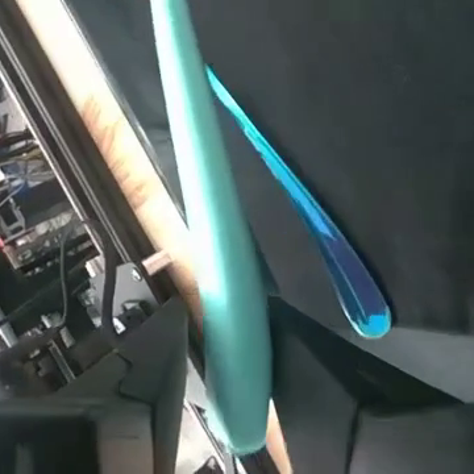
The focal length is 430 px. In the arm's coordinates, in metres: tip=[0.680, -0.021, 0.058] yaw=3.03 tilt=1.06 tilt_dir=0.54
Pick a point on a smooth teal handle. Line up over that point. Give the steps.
Smooth teal handle: at (217, 282)
Spot straight below the gripper: (354, 227)
Error right in the picture ≈ 0.001 m
Error up in the picture ≈ 0.020 m, after correcting for the viewing angle (in raw pixels, the point is below the landing spot)
Picture right, in the arm's axes = (cos(yaw), sin(yaw)) = (cos(3.03), sin(3.03)) = (-0.994, 0.111)
Picture up, in the arm's axes = (-sin(yaw), cos(yaw)) = (-0.111, -0.994)
Move = error right × picture right + error up × picture up = 0.001 × (-0.994, 0.111) + 0.020 × (-0.111, -0.994) = (-0.003, -0.020) m
Target = tip + move = (0.680, -0.021) + (-0.003, -0.020) = (0.677, -0.041) m
Length of the move = √((-0.003)² + (-0.020)²) = 0.02022 m
Already lined up (within 0.02 m)? 0.02022 ≥ 0.02, so no
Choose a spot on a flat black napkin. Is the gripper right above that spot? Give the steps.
Flat black napkin: at (445, 146)
Spot straight below the gripper: (354, 227)
Error right in the picture ≈ 0.010 m
Error up in the picture ≈ 0.038 m
Picture right, in the arm's axes = (cos(yaw), sin(yaw)) = (cos(3.03), sin(3.03)) = (-0.994, 0.111)
Picture up, in the arm's axes = (-sin(yaw), cos(yaw)) = (-0.111, -0.994)
Move = error right × picture right + error up × picture up = 0.010 × (-0.994, 0.111) + 0.038 × (-0.111, -0.994) = (-0.014, -0.037) m
Target = tip + move = (0.680, -0.021) + (-0.014, -0.037) = (0.666, -0.058) m
Length of the move = √((-0.014)² + (-0.037)²) = 0.040 m
Lined up (within 0.02 m)? 0.040 ≥ 0.02, so no
